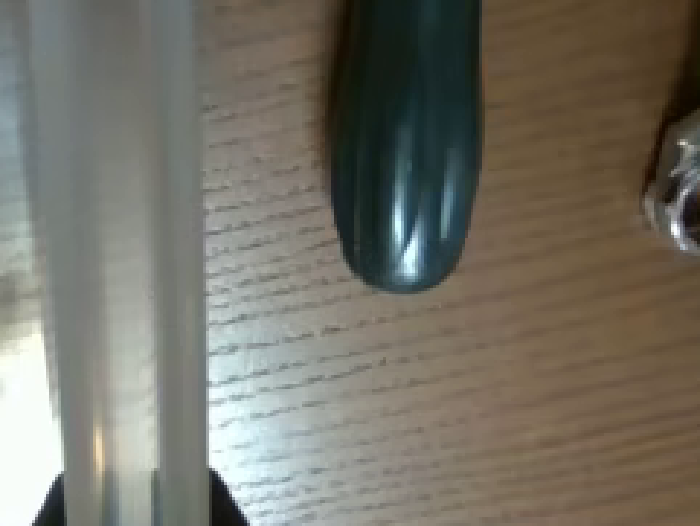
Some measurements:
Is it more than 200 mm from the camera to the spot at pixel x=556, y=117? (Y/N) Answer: N
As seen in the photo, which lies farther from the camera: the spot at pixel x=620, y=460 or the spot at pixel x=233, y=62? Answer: The spot at pixel x=620, y=460
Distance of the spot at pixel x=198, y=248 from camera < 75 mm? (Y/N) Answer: N
